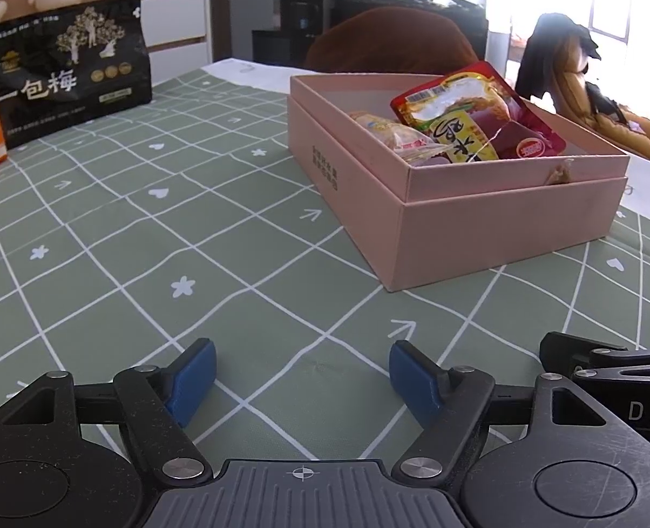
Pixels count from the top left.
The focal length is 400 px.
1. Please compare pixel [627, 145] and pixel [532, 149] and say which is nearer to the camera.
pixel [532, 149]
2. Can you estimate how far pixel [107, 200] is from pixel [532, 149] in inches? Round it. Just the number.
12
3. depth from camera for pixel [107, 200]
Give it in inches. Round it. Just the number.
11
